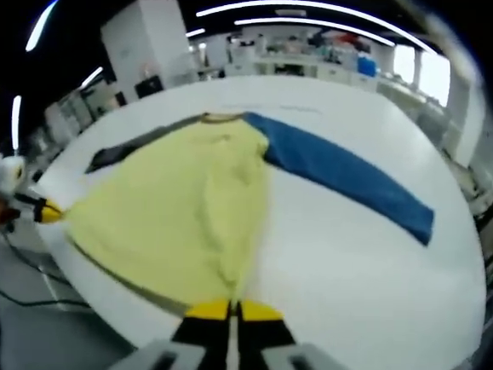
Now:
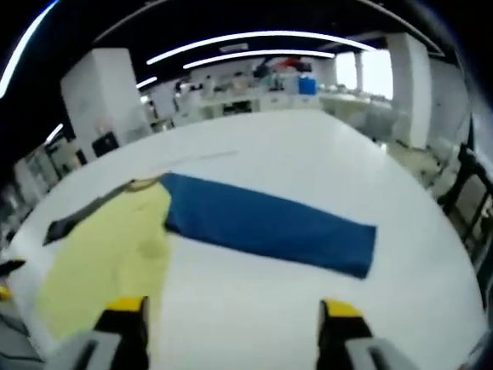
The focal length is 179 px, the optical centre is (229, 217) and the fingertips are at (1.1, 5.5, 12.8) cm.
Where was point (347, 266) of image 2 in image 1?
[415, 232]
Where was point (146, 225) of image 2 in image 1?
[236, 153]
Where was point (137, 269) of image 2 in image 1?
[232, 192]
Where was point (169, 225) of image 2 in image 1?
[267, 157]
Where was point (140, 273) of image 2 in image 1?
[239, 197]
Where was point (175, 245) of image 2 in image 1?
[274, 176]
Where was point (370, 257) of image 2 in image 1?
[430, 233]
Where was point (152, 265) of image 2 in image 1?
[254, 191]
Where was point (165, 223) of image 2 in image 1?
[265, 154]
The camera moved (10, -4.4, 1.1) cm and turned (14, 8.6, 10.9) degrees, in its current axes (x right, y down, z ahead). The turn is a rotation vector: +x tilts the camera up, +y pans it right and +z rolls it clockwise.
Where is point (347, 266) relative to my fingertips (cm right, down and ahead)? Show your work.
In image 1: (415, 232)
Lens distortion: too large to triangulate
Estimated depth ≈ 16.6 cm
Right of the camera ≈ 13.4 cm
Down from the camera ≈ 5.5 cm
From the fingertips = (right, down, depth) − fingertips = (13.4, 5.5, 16.6) − (1.1, 5.5, 12.8) = (12.3, 0.0, 3.8) cm
Between the fingers? no
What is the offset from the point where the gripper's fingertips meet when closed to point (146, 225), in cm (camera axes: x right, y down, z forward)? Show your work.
In image 1: (236, 153)
Lens distortion: too large to triangulate
Estimated depth ≈ 28.7 cm
Right of the camera ≈ -14.5 cm
Down from the camera ≈ 1.4 cm
From the fingertips = (right, down, depth) − fingertips = (-14.5, 1.4, 28.7) − (1.1, 5.5, 12.8) = (-15.6, -4.1, 15.9) cm
Between the fingers? no
